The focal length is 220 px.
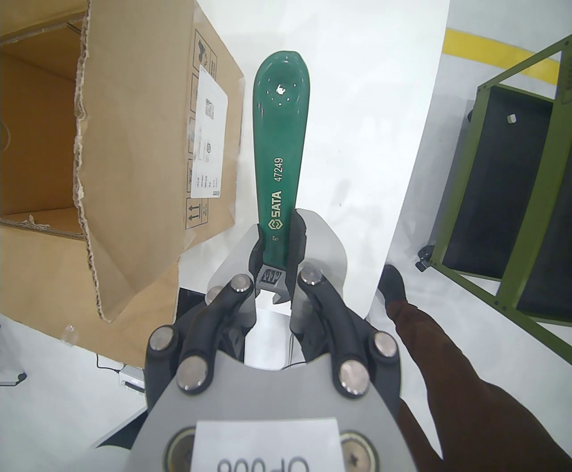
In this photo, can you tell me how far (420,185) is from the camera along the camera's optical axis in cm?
89.1

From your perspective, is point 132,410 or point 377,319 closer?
point 377,319

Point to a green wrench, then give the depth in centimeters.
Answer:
[278, 133], 8.5 centimeters

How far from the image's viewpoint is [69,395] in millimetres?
1318

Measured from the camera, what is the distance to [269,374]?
58 mm

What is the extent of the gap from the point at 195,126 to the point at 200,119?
0.01 meters

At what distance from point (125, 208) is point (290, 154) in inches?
4.23

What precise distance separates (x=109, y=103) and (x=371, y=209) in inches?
12.70

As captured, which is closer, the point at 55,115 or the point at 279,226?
the point at 279,226

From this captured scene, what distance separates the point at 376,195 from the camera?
12.74 inches

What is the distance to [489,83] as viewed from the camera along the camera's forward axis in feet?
2.17

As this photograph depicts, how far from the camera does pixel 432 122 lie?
2.748 ft

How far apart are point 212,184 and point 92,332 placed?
0.21m

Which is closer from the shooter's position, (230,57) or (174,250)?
(174,250)

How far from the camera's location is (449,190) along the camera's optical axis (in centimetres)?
87.2

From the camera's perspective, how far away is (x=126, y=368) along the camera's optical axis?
4.012 ft

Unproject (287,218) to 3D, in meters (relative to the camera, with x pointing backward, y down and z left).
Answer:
(-0.114, -0.005, -0.004)

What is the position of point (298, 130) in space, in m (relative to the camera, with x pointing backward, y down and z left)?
(-0.084, -0.038, -0.008)
